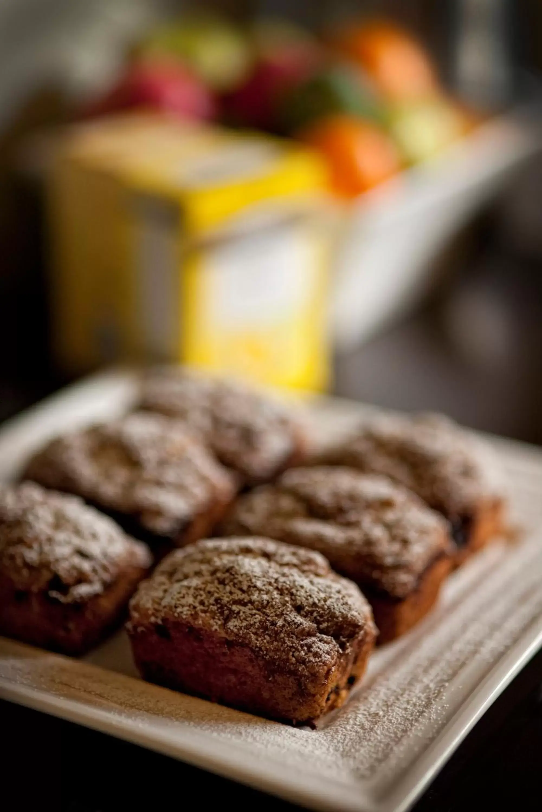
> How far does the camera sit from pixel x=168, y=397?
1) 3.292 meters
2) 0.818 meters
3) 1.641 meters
2)
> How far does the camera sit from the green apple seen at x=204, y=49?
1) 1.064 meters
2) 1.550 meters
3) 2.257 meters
1)
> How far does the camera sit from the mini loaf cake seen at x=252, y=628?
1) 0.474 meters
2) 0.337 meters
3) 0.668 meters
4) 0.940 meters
3)
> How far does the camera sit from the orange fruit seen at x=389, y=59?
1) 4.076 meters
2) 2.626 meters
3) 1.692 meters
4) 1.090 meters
4)
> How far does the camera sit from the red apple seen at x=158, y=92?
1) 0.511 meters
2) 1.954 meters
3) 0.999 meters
3)
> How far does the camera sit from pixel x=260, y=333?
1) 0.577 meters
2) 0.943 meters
2)
